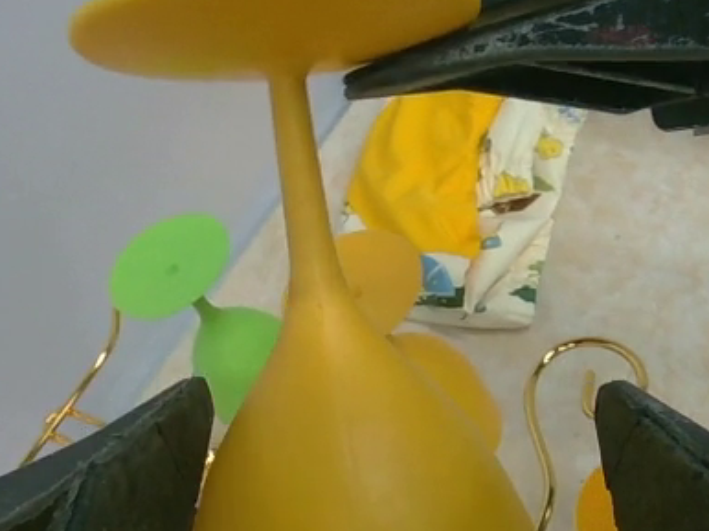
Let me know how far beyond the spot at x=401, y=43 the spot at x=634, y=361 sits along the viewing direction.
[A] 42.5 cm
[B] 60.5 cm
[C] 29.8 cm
A

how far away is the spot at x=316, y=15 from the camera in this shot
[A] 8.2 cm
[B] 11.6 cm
B

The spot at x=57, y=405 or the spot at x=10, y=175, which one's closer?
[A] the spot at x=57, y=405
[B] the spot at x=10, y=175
B

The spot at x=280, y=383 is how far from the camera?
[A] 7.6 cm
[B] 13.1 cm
B

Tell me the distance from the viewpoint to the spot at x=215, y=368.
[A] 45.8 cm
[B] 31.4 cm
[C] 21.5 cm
A

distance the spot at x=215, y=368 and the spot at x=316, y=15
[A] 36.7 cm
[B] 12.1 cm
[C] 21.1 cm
A

